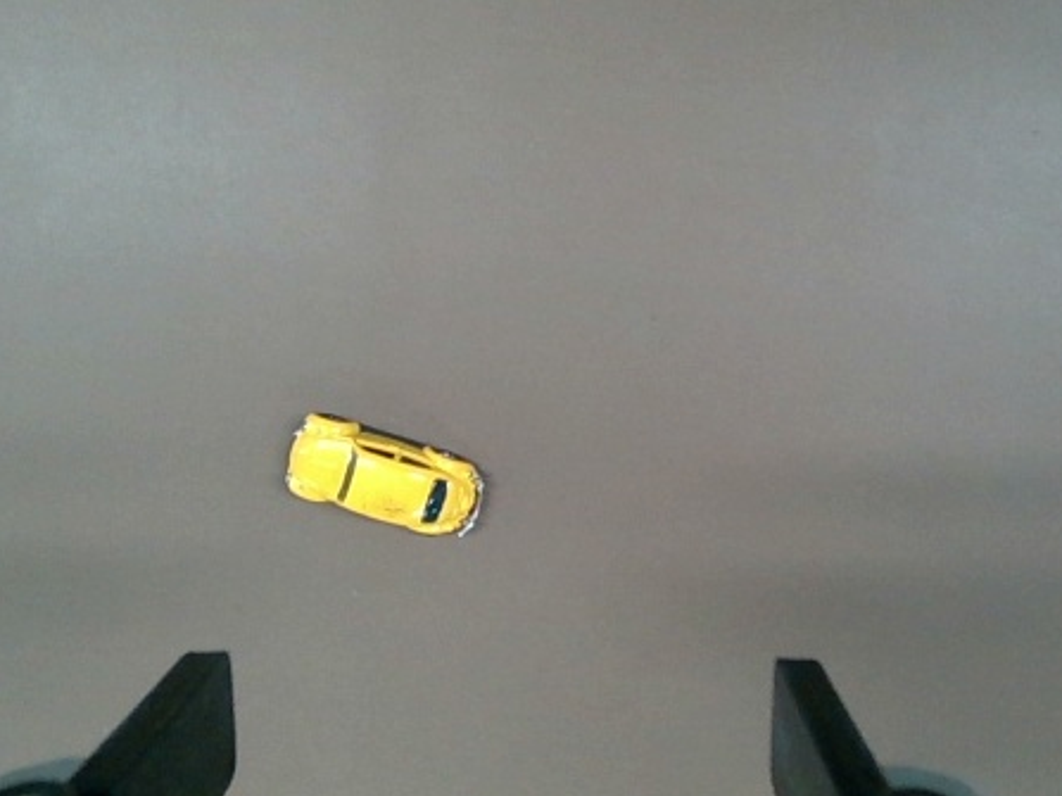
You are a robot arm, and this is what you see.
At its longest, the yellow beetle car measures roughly 11 centimetres.
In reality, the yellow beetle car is 5 centimetres wide.
